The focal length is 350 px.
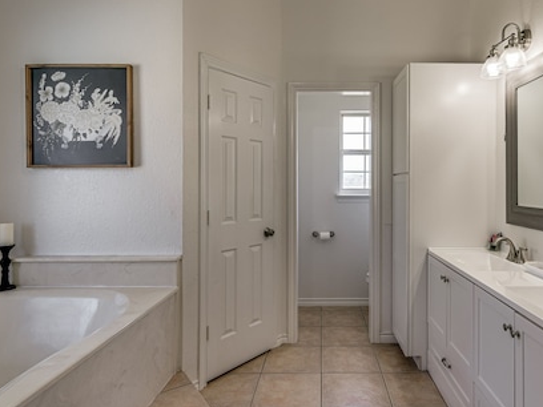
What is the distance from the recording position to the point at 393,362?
2491 millimetres

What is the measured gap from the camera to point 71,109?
2.21 m

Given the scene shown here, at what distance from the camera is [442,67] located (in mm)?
2161

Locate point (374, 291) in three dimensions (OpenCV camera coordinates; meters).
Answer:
(0.85, 0.71, 2.79)

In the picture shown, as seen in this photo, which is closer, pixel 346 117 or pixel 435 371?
pixel 435 371

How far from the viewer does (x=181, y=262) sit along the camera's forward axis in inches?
86.1

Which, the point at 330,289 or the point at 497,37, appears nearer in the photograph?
the point at 497,37

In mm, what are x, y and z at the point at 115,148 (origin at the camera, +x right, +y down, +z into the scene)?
(-875, -327, 2185)

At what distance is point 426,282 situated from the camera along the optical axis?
227 cm

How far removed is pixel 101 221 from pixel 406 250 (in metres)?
1.91

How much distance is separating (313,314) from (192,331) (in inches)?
62.3

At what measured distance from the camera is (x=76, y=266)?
2.22m

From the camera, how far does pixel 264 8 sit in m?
2.62

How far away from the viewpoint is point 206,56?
7.32 ft

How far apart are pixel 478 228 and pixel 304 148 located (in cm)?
199

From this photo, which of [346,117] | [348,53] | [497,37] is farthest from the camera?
[346,117]

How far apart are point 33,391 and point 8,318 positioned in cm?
109

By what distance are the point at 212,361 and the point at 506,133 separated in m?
2.35

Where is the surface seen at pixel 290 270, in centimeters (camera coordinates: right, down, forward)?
(18, 53, 286)

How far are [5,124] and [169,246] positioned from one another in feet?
3.92

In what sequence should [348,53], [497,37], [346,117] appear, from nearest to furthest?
[497,37]
[348,53]
[346,117]

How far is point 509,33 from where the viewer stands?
193 centimetres

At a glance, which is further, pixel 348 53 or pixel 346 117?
pixel 346 117
